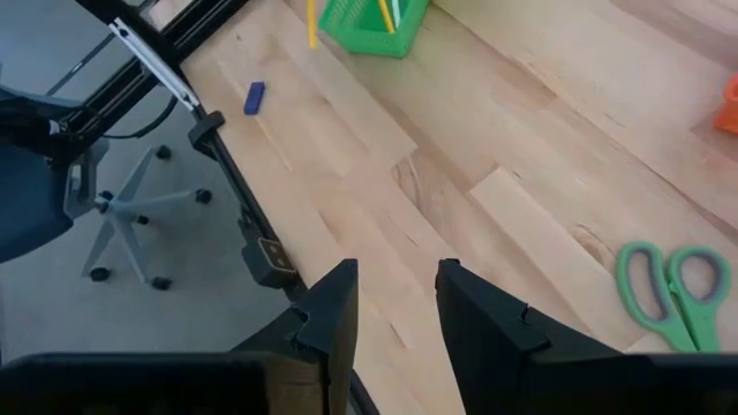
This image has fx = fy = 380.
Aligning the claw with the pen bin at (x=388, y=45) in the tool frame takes 1.4 cm to the right and 8.3 cm up.
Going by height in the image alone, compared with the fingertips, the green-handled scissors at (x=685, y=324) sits lower.
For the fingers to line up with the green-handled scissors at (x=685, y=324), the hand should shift 23.9 cm to the right.
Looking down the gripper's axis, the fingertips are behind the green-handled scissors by 14.5 cm.
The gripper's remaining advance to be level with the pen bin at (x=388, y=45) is 38.4 cm.
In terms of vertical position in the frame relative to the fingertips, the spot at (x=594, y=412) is further down.
